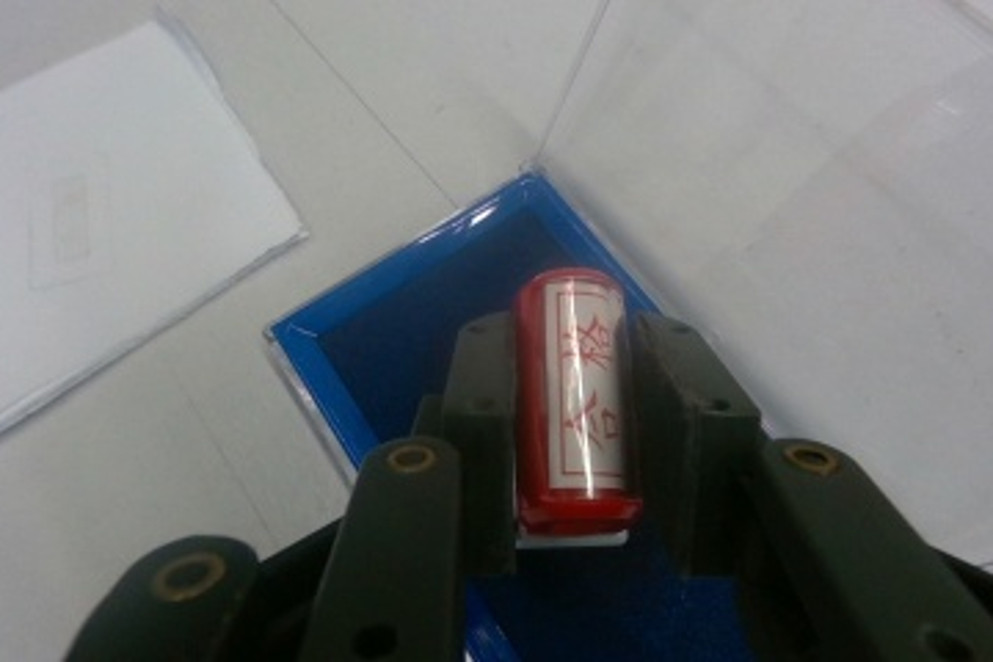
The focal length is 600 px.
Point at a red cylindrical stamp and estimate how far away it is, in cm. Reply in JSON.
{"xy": [575, 475], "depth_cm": 8.5}
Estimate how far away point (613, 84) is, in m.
0.199
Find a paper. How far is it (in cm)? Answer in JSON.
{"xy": [114, 205], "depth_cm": 17.9}
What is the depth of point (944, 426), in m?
0.157
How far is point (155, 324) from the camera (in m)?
0.165
